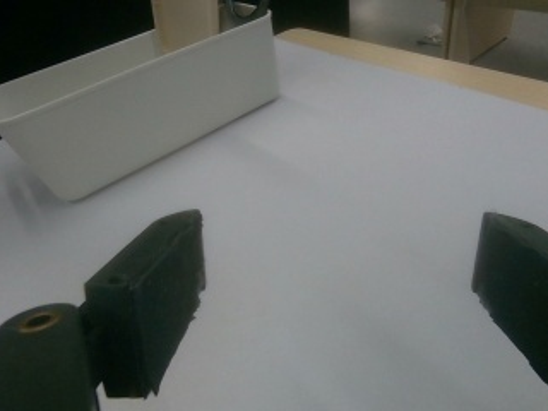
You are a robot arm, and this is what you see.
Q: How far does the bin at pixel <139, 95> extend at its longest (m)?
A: Around 0.259 meters
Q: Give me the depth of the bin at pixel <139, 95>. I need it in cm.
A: Around 33.8 centimeters
